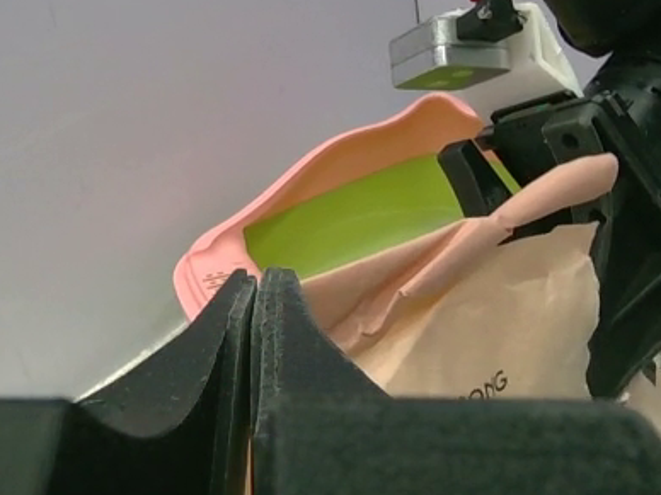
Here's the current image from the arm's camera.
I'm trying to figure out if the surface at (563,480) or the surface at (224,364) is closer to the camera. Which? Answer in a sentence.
Of the surface at (563,480) and the surface at (224,364), the lower depth value goes to the surface at (563,480).
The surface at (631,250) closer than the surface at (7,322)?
Yes
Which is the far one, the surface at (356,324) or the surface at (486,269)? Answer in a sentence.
Of the surface at (356,324) and the surface at (486,269), the one sitting further away is the surface at (486,269).
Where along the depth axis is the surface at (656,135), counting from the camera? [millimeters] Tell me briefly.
The surface at (656,135) is at a depth of 304 mm.
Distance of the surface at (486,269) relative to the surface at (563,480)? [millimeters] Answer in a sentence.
Measured point to point, the surface at (563,480) and the surface at (486,269) are 207 mm apart.
